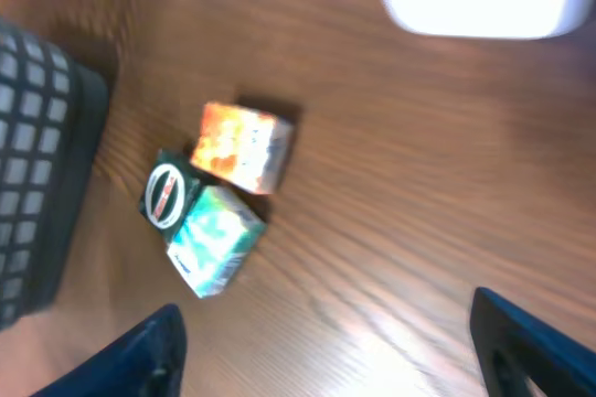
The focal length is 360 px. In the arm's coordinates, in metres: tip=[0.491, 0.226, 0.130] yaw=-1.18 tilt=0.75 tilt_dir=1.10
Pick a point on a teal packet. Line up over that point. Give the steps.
Teal packet: pixel (222, 229)
Where the gripper would land: (437, 280)
Gap right in the image ≈ -0.147 m
Gap up in the image ≈ 0.030 m
Image right, in the arm's axes = (cos(yaw), sin(yaw)) = (cos(-1.18), sin(-1.18)) = (0.381, -0.925)
Image up, in the arm's axes = (-sin(yaw), cos(yaw)) = (0.925, 0.381)
Move = gap right × image right + gap up × image up = -0.147 × (0.381, -0.925) + 0.030 × (0.925, 0.381) = (-0.028, 0.147) m
Goal = tip + move = (0.491, 0.226) + (-0.028, 0.147) = (0.463, 0.373) m
Distance to move = √((-0.028)² + 0.147²) = 0.150 m
Already lined up (within 0.02 m)? 0.150 ≥ 0.02, so no
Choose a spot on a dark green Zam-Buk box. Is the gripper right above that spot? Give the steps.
Dark green Zam-Buk box: pixel (172, 189)
Where the gripper would land: (437, 280)
Gap right in the image ≈ -0.209 m
Gap up in the image ≈ 0.065 m
Image right, in the arm's axes = (cos(yaw), sin(yaw)) = (cos(-1.18), sin(-1.18)) = (0.381, -0.925)
Image up, in the arm's axes = (-sin(yaw), cos(yaw)) = (0.925, 0.381)
Move = gap right × image right + gap up × image up = -0.209 × (0.381, -0.925) + 0.065 × (0.925, 0.381) = (-0.020, 0.218) m
Goal = tip + move = (0.491, 0.226) + (-0.020, 0.218) = (0.471, 0.444) m
Distance to move = √((-0.020)² + 0.218²) = 0.219 m
Lined up (within 0.02 m)? 0.219 ≥ 0.02, so no
